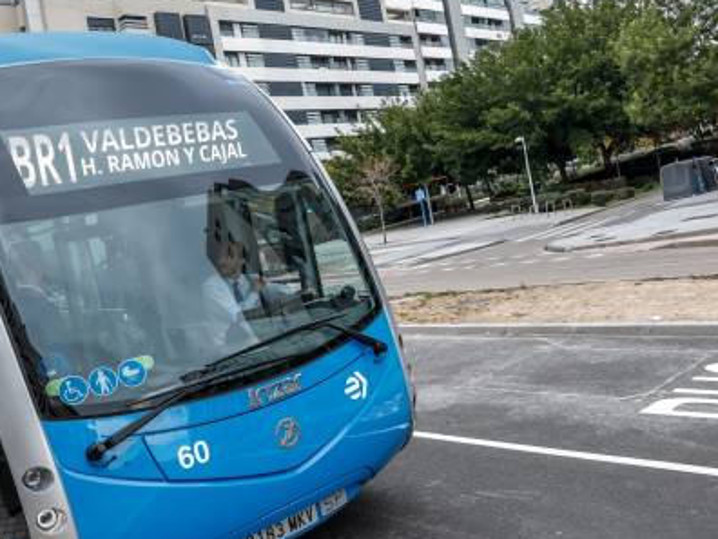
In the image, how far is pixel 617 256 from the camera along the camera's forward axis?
20.4 metres

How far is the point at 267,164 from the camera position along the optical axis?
5.46 metres

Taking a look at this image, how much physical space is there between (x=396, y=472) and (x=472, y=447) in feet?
2.42

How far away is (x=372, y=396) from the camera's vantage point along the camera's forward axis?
5303 mm

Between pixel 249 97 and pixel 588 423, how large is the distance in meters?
3.86

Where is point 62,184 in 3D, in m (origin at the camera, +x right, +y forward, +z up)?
(-1.57, 4.76, 0.45)

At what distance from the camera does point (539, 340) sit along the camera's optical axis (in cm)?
1143

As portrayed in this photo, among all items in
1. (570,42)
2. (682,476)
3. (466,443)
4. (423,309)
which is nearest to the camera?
(682,476)

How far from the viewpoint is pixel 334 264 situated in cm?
549

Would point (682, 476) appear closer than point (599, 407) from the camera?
Yes

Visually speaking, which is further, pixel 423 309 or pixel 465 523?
pixel 423 309

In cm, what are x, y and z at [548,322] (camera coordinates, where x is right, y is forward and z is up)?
(259, 1210, -72)

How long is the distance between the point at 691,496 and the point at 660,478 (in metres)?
0.38

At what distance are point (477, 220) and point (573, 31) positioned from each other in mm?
11758

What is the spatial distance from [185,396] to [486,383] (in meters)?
5.53

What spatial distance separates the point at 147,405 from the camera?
177 inches

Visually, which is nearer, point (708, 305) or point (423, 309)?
point (708, 305)

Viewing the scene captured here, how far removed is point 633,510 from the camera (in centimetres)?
534

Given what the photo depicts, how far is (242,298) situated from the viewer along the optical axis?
16.3ft

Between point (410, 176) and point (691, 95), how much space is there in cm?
2324

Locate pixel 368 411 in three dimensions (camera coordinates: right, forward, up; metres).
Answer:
(0.06, 5.27, -0.84)

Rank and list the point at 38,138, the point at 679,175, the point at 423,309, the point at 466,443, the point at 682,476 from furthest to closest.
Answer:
the point at 679,175
the point at 423,309
the point at 466,443
the point at 682,476
the point at 38,138

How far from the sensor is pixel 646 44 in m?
37.2
